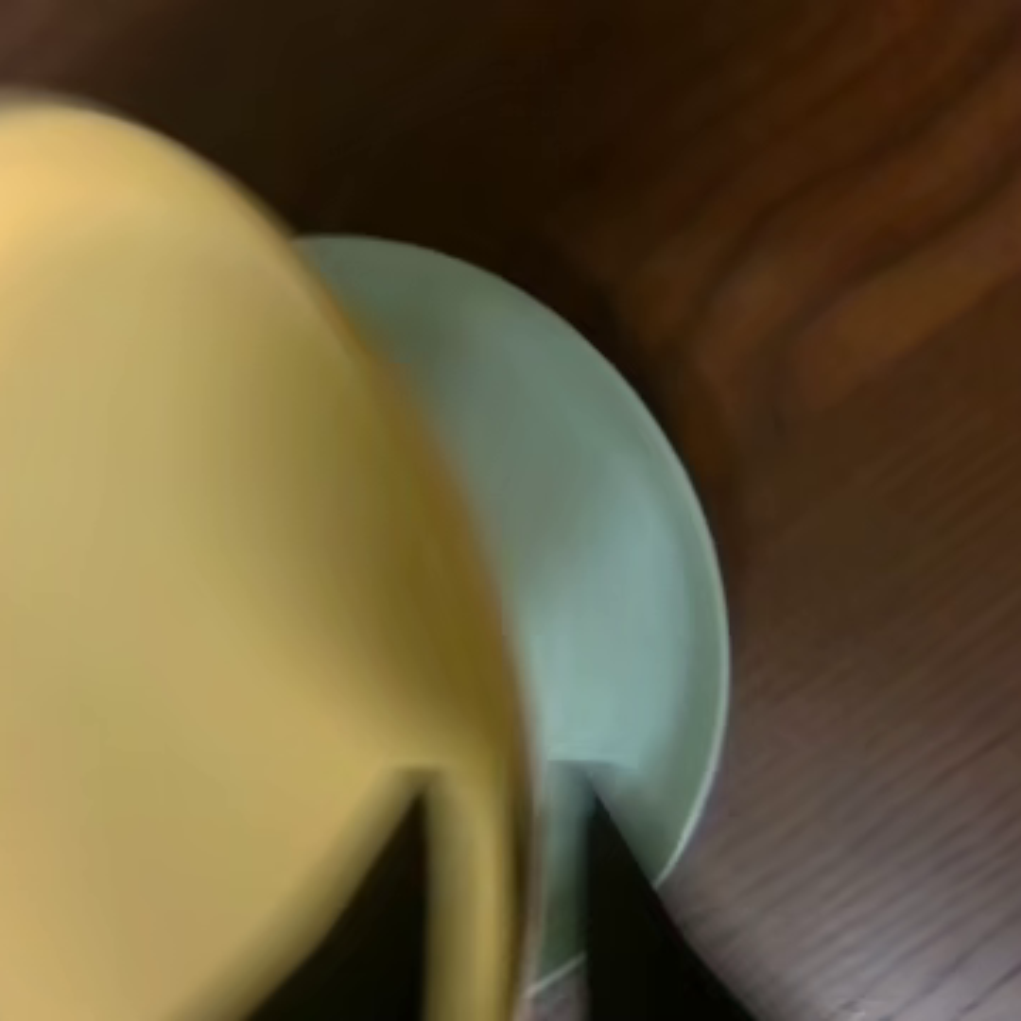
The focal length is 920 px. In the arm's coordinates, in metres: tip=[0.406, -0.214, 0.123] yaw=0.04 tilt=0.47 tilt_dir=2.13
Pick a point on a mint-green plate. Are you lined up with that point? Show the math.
Mint-green plate: pixel (594, 528)
Spot straight below the gripper: (626, 644)
Offset right in the picture ≈ -0.008 m
Offset up in the picture ≈ 0.027 m
Picture right, in the arm's axes = (cos(yaw), sin(yaw)) = (cos(0.04), sin(0.04)) = (0.999, 0.040)
Picture up, in the arm's axes = (-sin(yaw), cos(yaw)) = (-0.040, 0.999)
Move = offset right × picture right + offset up × picture up = -0.008 × (0.999, 0.040) + 0.027 × (-0.040, 0.999) = (-0.009, 0.027) m
Target = tip + move = (0.406, -0.214) + (-0.009, 0.027) = (0.397, -0.187) m
Length of the move = √((-0.009)² + 0.027²) = 0.028 m
Lined up (within 0.02 m)? 0.028 ≥ 0.02, so no
